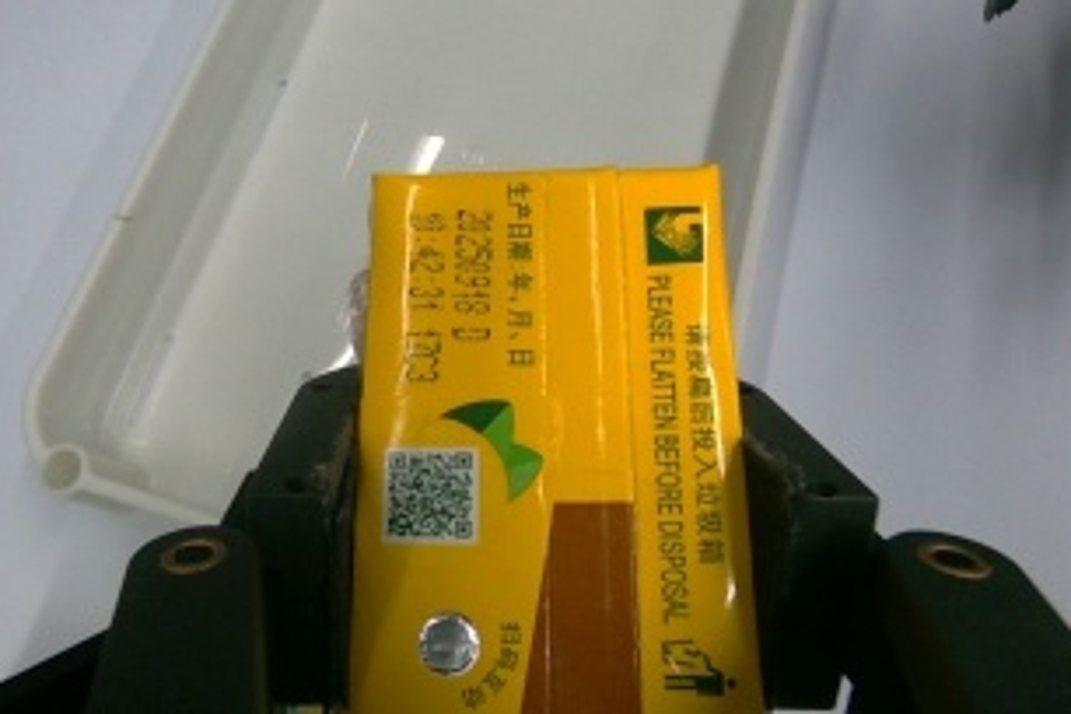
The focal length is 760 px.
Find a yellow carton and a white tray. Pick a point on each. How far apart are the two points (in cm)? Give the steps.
Yellow carton: at (554, 638), depth ≈ 7.9 cm
White tray: at (390, 64), depth ≈ 30.8 cm
Gap across the image ≈ 15.9 cm
Depth gap = 30.8 − 7.9 = 22.9 cm
Total distance = √(gap across the image² + depth gap²) = √(15.9² + 22.9²) = 27.9 cm
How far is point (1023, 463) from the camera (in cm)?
23.6
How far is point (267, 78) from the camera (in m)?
0.310
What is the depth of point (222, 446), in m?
0.261
